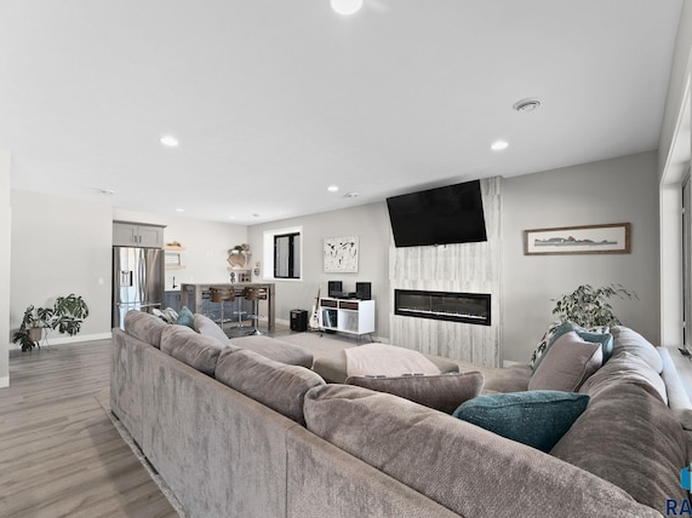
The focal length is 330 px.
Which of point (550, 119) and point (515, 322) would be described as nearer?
point (550, 119)

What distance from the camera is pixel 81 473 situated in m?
1.93

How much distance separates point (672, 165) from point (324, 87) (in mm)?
2446

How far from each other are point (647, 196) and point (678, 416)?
3.20 m

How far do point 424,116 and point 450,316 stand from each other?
10.0 feet

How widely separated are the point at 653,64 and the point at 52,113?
406 centimetres

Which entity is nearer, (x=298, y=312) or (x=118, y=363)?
(x=118, y=363)

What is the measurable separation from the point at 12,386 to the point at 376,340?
4680mm

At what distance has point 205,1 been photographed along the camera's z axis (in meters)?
1.47

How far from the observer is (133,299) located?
19.4 ft

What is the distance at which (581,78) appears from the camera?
214 cm

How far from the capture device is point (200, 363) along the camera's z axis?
166 cm

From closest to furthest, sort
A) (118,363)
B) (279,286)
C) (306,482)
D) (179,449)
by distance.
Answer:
(306,482)
(179,449)
(118,363)
(279,286)

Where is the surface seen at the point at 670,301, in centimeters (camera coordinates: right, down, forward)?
(261, 35, 282)

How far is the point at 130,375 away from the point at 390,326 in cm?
386

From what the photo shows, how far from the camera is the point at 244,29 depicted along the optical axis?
1658mm

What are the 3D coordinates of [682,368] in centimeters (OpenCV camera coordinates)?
(204, 67, 212)

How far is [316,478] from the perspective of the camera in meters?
0.90

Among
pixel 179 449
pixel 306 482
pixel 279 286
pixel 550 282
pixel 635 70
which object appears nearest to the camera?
pixel 306 482

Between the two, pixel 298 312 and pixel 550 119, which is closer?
pixel 550 119

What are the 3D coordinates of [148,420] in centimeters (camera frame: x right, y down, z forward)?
(-121, 99, 200)

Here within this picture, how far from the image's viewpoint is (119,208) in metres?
6.17

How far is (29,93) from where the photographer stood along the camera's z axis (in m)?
2.20
